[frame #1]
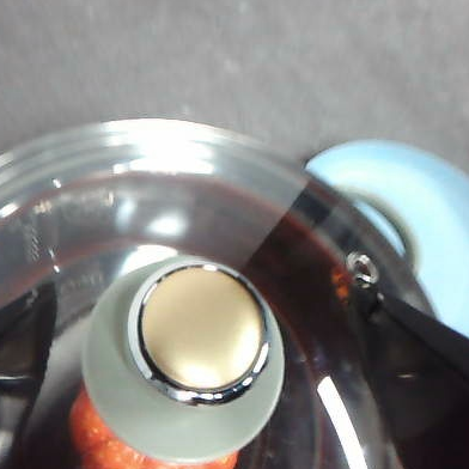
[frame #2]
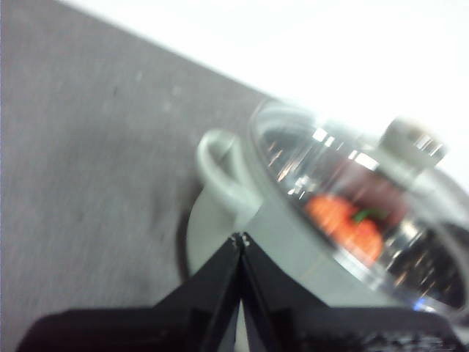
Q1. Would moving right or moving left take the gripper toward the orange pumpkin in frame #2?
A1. Right

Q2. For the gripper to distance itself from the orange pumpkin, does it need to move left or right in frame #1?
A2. Right

